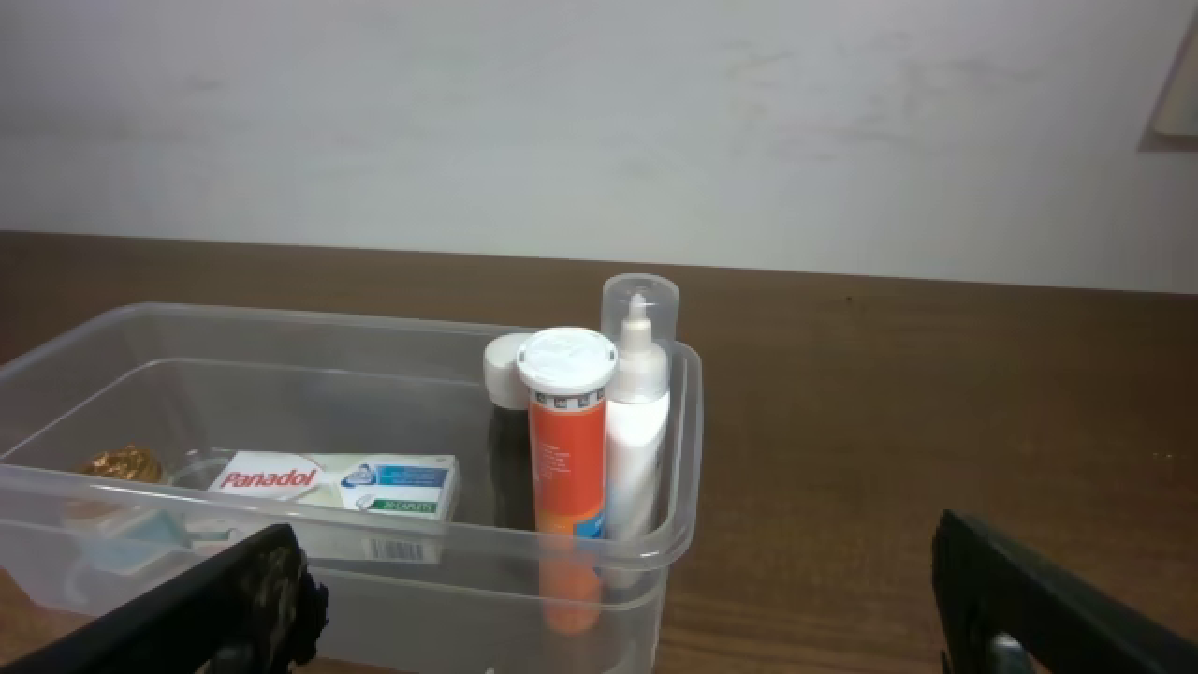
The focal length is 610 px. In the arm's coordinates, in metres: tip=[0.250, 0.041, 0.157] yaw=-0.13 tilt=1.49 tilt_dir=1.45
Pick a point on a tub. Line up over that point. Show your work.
Tub: pixel (684, 440)
Spot straight below the gripper: below the image
Offset right in the image ~ 0.033 m
Offset up in the image ~ 0.119 m
Image right, in the arm's axes = (cos(yaw), sin(yaw)) = (cos(-0.13), sin(-0.13)) = (0.992, -0.130)
Image up, in the arm's axes = (-sin(yaw), cos(yaw)) = (0.130, 0.992)
Move = offset right * image right + offset up * image up = 0.033 * (0.992, -0.130) + 0.119 * (0.130, 0.992) = (0.048, 0.114) m
Goal = tip + move = (0.250, 0.041) + (0.048, 0.114) = (0.298, 0.155) m
Length of the move = sqrt(0.048**2 + 0.114**2) = 0.124 m
Lined up before moving (within 0.02 m)? 0.124 >= 0.02, so no
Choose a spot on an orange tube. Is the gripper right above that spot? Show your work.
Orange tube: pixel (566, 459)
Spot straight below the gripper: below the image
Offset right in the image ~ -0.012 m
Offset up in the image ~ 0.098 m
Image right, in the arm's axes = (cos(yaw), sin(yaw)) = (cos(-0.13), sin(-0.13)) = (0.992, -0.130)
Image up, in the arm's axes = (-sin(yaw), cos(yaw)) = (0.130, 0.992)
Move = offset right * image right + offset up * image up = -0.012 * (0.992, -0.130) + 0.098 * (0.130, 0.992) = (0.001, 0.099) m
Goal = tip + move = (0.250, 0.041) + (0.001, 0.099) = (0.251, 0.140) m
Length of the move = sqrt(0.001**2 + 0.099**2) = 0.099 m
Lined up (within 0.02 m)? 0.099 >= 0.02, so no
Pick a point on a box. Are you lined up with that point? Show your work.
Box: pixel (339, 485)
Spot straight below the gripper: below the image
Offset right in the image ~ -0.130 m
Offset up in the image ~ 0.159 m
Image right, in the arm's axes = (cos(yaw), sin(yaw)) = (cos(-0.13), sin(-0.13)) = (0.992, -0.130)
Image up, in the arm's axes = (-sin(yaw), cos(yaw)) = (0.130, 0.992)
Move = offset right * image right + offset up * image up = -0.130 * (0.992, -0.130) + 0.159 * (0.130, 0.992) = (-0.108, 0.175) m
Goal = tip + move = (0.250, 0.041) + (-0.108, 0.175) = (0.142, 0.216) m
Length of the move = sqrt((-0.108)**2 + 0.175**2) = 0.206 m
Lined up (within 0.02 m)? 0.206 >= 0.02, so no
